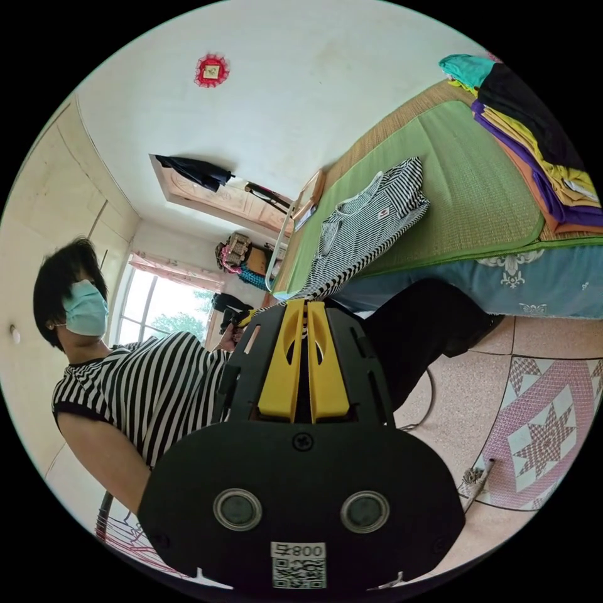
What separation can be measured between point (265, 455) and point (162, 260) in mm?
3778

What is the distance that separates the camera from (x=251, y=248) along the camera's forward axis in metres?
2.715

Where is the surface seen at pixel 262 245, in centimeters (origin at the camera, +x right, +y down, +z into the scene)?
(-67.5, -97.2, 276.4)

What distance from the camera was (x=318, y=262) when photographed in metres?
0.841

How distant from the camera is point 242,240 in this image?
2.577m

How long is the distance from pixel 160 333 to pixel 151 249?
168.3 centimetres

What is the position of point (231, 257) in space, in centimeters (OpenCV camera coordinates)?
(-111.8, -73.3, 255.8)

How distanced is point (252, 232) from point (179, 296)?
2.020 m

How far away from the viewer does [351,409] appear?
0.061m

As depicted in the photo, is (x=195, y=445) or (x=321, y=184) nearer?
(x=195, y=445)

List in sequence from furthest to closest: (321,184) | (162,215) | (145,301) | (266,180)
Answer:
(145,301)
(162,215)
(266,180)
(321,184)

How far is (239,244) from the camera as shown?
255.2cm

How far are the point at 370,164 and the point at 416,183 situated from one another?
0.387m

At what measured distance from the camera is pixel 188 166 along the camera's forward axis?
122.0 cm

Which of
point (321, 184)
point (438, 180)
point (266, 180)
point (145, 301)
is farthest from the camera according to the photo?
point (145, 301)

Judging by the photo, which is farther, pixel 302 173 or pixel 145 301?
pixel 145 301

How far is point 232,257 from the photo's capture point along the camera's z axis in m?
2.558

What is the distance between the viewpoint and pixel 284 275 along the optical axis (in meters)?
1.283

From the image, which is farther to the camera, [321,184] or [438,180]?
[321,184]

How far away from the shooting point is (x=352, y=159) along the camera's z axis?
0.825 m

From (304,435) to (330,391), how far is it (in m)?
0.022

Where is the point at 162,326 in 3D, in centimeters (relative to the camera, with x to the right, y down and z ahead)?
(-285.9, 46.1, 290.4)

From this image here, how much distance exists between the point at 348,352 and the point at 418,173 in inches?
24.62
